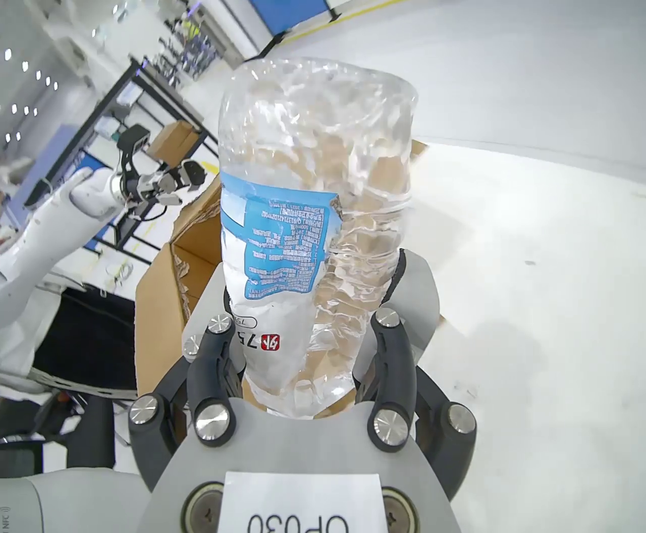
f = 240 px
Q1. For this image, determine the depth of the spot at pixel (495, 402). In m, please. Round it. Just the number.
A1. 0.24

Q2. depth of the spot at pixel (388, 20)
In m, please. Round it. Just the number.
A2. 2.17

Q3. What's the z-distance of the spot at pixel (380, 363) from the camera, in m? Round it. Just the number.
A3. 0.07

